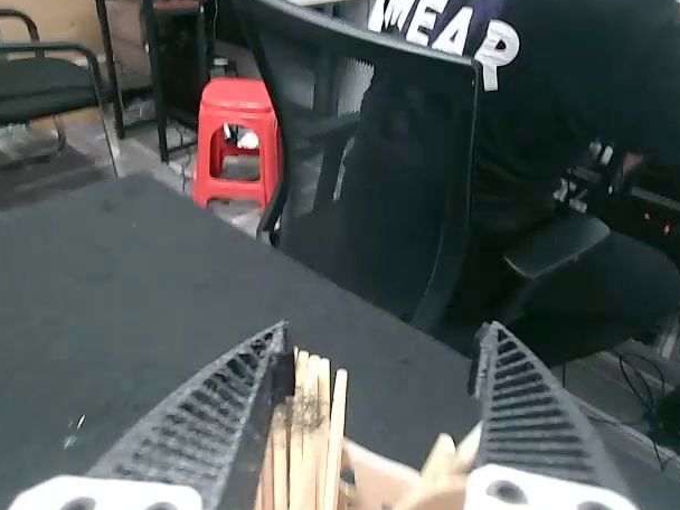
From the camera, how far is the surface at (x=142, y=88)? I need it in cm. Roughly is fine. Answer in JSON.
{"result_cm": 231}
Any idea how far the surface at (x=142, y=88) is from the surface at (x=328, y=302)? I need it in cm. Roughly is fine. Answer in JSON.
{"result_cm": 219}
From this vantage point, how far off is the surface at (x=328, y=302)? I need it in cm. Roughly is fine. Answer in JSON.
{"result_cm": 48}
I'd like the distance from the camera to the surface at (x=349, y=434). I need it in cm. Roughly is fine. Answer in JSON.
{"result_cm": 38}
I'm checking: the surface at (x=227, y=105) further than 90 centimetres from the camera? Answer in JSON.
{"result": true}
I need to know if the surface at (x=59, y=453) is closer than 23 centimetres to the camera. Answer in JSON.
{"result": false}
